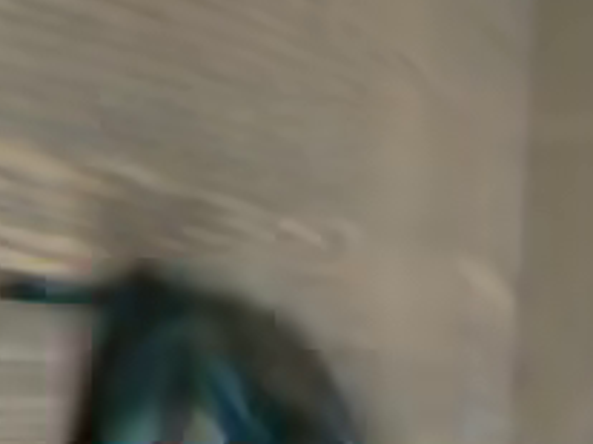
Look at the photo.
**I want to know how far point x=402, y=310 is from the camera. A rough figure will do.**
0.65 m

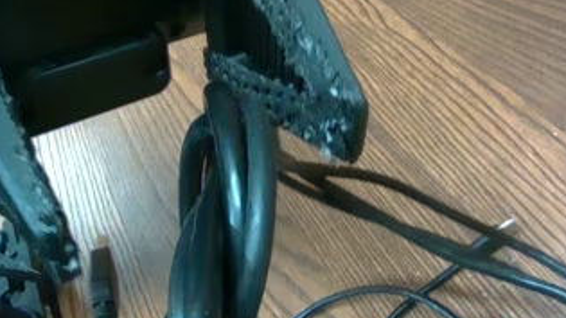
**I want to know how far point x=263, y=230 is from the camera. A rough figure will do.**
0.09 m

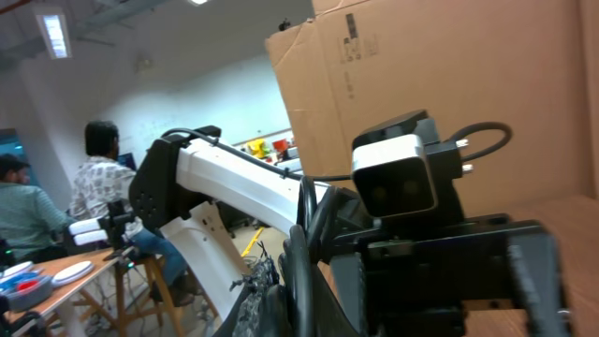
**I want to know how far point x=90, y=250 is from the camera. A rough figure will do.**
1.65 m

